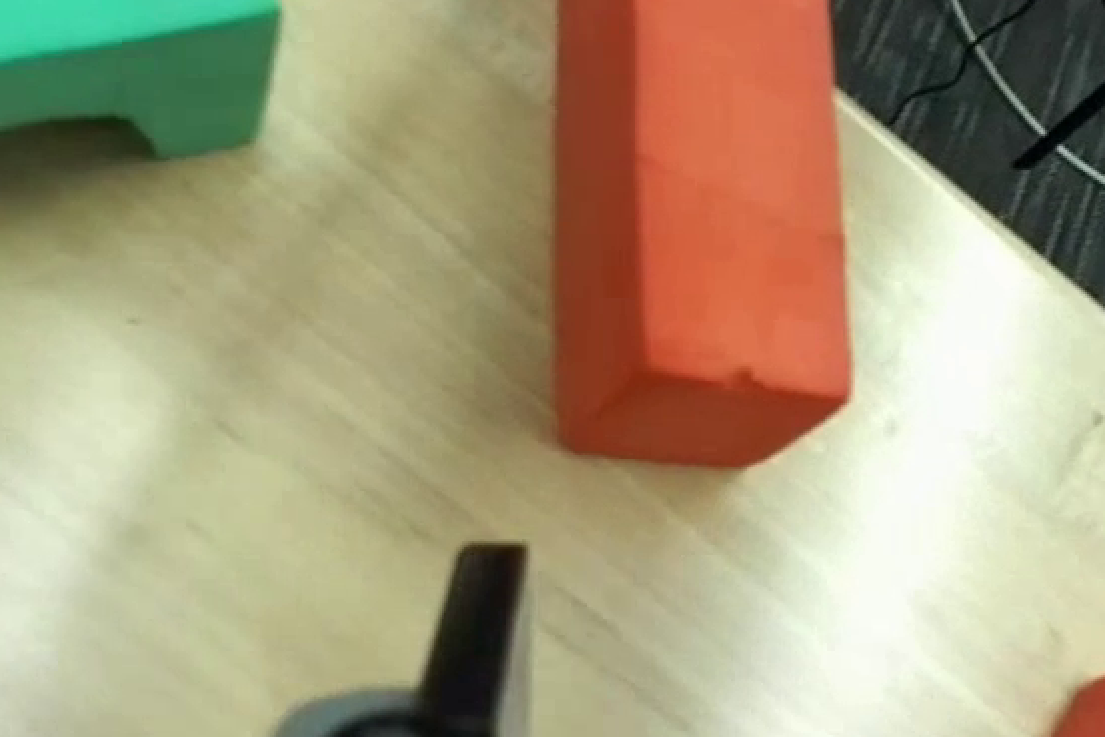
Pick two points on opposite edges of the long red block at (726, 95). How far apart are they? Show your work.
Real size ≈ 5.0 cm
Endpoints: (557, 95), (835, 95)
Size in pixels = 835 - 557 = 278 px
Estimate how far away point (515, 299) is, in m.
0.253
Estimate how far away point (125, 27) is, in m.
0.202
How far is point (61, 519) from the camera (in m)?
0.215
